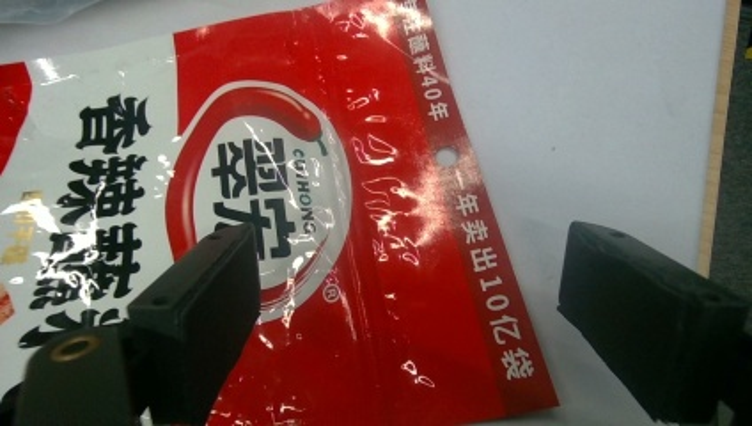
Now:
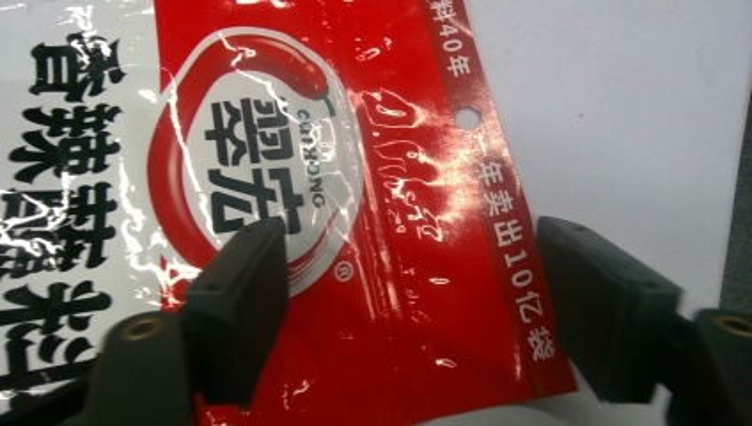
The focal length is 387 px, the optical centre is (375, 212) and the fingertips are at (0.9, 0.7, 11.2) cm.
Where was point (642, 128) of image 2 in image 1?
[612, 158]
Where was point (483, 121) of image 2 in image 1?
[460, 158]
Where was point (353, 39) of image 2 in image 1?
[345, 91]
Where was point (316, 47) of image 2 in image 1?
[312, 97]
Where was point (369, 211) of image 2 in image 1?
[355, 240]
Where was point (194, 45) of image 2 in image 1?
[206, 97]
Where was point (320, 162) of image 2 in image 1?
[311, 194]
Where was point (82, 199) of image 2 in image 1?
[112, 238]
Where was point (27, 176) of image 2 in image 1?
[70, 219]
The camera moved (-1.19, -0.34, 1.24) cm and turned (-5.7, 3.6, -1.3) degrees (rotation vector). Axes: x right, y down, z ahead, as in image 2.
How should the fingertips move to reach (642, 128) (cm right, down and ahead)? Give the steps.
Match in image 1: (612, 158)
Lens distortion: small
With the camera's turn undone = (612, 158) rotated by (5.7, -3.6, 1.3) degrees = (585, 126)
Shift in x = 585 − 642 = -57 px
Pixels from centre = 585 − 375 = 210 px
Depth = (focal length × move right − pixels from centre × move ahead) / shift = (387 × (-1.19) − 210 × 1.24) / (-57) = (-460.53 − 260.4) / (-57) = -720.93 / (-57) = 12.6 cm
Right of the camera = (x − centre x) × depth / focal length = (642 − 375) × 12.6 / 387 = 8.7 cm
Down from the camera = (y − centre y) × depth / focal length = (128 − 212) × 12.6 / 387 = -2.7 cm
Offset = (right, down, depth) − fingertips = (8.7, -2.7, 12.6) − (0.9, 0.7, 11.2) = (7.8, -3.4, 1.4) cm
If I closed now, would that point be between the fingertips? no
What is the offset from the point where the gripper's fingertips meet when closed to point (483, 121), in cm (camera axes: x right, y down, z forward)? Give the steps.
Match in image 1: (460, 158)
Lens distortion: small
With the camera's turn undone = (460, 158) rotated by (5.7, -3.6, 1.3) degrees = (438, 121)
Shift in x = 438 − 483 = -45 px
Pixels from centre = 438 − 375 = 63 px
Depth = (focal length × move right − pixels from centre × move ahead) / shift = (387 × (-1.19) − 63 × 1.24) / (-45) = (-460.53 − 78.12) / (-45) = -538.65 / (-45) = 12.0 cm
Right of the camera = (x − centre x) × depth / focal length = (483 − 375) × 12.0 / 387 = 3.3 cm
Down from the camera = (y − centre y) × depth / focal length = (121 − 212) × 12.0 / 387 = -2.8 cm
Offset = (right, down, depth) − fingertips = (3.3, -2.8, 12.0) − (0.9, 0.7, 11.2) = (2.4, -3.5, 0.8) cm
If I closed now, would that point be between the fingertips? no
